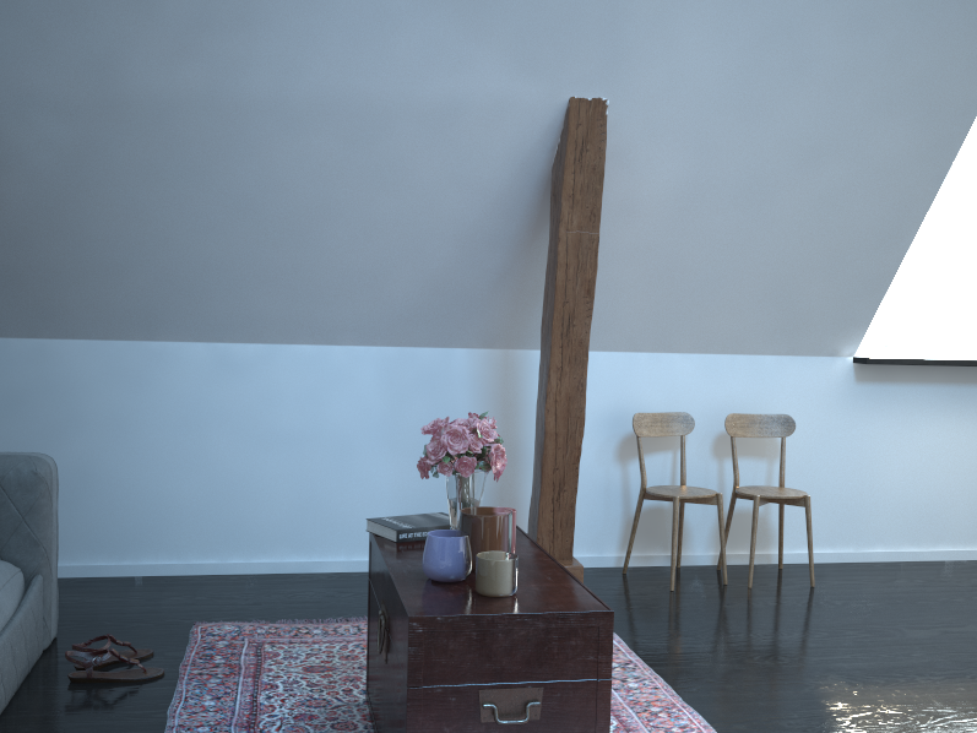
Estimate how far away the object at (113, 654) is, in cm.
331.7
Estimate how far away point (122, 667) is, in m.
3.125
